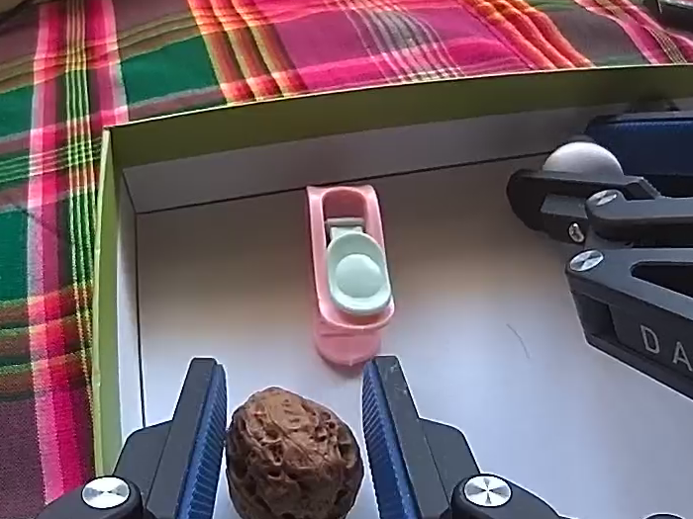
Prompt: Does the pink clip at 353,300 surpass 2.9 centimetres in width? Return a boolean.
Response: False

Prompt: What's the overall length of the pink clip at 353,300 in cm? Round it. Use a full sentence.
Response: The length of the pink clip at 353,300 is about 4 centimetres.

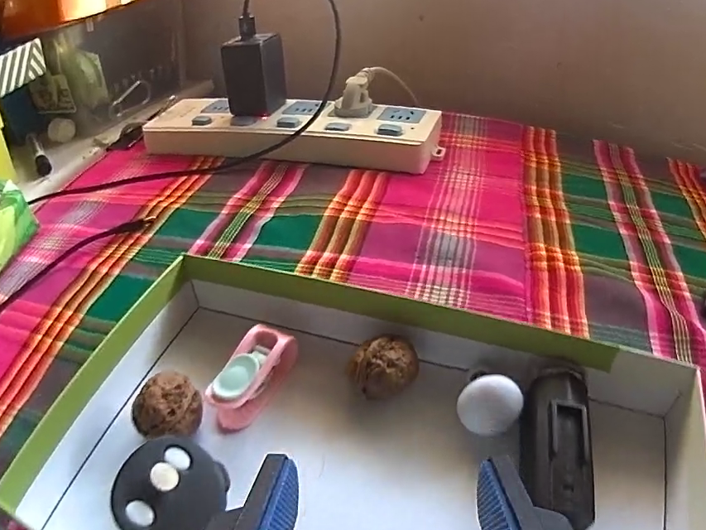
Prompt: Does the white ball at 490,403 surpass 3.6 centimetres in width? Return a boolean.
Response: False

